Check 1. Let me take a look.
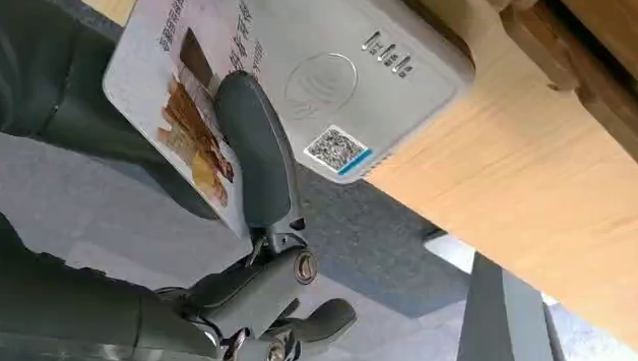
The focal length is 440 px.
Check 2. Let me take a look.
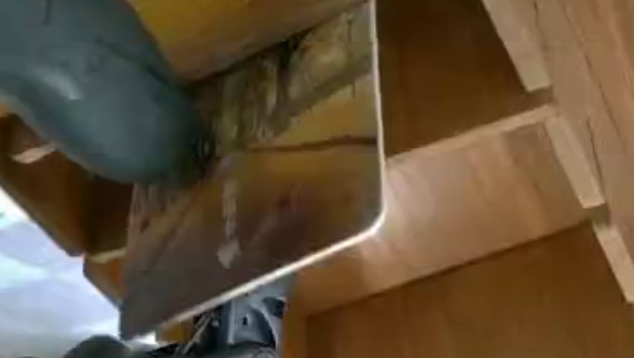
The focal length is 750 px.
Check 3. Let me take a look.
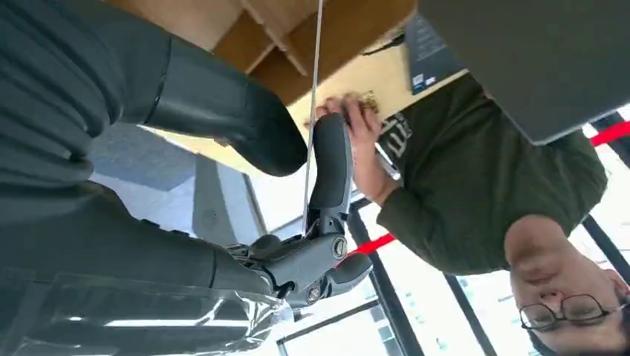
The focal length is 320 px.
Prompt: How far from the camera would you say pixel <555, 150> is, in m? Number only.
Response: 0.657

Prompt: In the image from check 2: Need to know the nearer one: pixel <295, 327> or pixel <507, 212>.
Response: pixel <507, 212>

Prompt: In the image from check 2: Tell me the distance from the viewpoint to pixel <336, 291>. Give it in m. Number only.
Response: 0.227

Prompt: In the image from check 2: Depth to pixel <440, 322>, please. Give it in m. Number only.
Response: 0.211

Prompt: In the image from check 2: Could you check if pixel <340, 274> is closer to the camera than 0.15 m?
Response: No.

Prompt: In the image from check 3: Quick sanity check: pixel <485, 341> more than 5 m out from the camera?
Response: No.

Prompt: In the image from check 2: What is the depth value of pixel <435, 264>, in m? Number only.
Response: 0.214

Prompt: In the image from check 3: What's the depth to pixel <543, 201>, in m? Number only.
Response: 0.643

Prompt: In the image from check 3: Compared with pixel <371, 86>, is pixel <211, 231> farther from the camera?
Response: Yes.

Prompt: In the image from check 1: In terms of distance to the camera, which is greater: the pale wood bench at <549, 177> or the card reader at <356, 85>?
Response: pale wood bench

